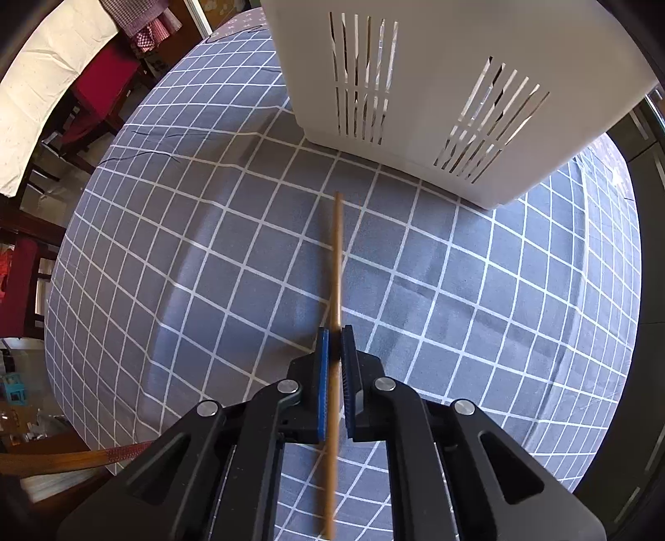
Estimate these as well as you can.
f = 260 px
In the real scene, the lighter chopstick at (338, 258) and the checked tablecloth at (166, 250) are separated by 11.3cm, point to point.
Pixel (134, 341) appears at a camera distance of 13.7cm.
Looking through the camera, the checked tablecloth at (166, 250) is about 14.5cm away.
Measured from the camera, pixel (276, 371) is 12.9cm away.
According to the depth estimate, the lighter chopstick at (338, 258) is 13.4cm from the camera.
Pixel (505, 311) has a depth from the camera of 12.4cm.
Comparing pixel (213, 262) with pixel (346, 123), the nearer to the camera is pixel (346, 123).
